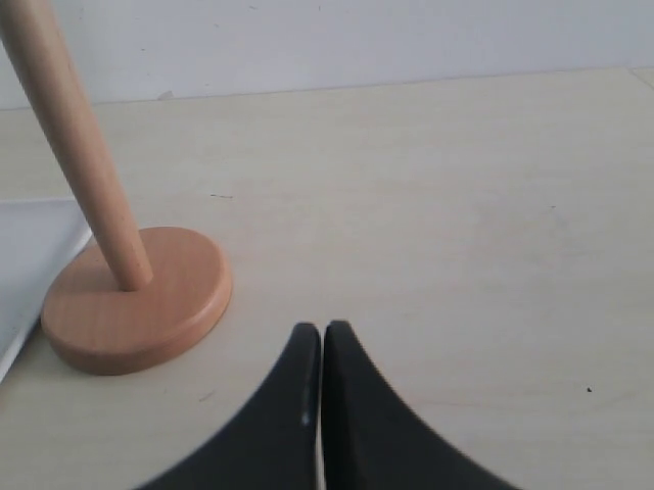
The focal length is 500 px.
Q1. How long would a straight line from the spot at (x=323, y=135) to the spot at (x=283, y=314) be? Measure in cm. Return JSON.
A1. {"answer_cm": 26.3}

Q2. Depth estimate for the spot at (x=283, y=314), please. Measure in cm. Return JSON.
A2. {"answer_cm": 34.7}

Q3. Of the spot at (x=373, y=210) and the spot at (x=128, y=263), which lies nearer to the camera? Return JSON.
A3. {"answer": "spot at (x=128, y=263)"}

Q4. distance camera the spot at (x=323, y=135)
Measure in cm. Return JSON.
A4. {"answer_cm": 55.3}

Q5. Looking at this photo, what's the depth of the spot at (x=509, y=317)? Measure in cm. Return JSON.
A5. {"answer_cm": 32.9}

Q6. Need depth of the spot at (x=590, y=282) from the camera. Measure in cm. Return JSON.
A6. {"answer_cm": 34.8}

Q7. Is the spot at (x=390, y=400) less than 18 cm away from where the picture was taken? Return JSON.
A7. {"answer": true}

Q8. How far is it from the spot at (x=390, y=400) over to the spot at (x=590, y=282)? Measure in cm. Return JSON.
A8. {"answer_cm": 31.5}

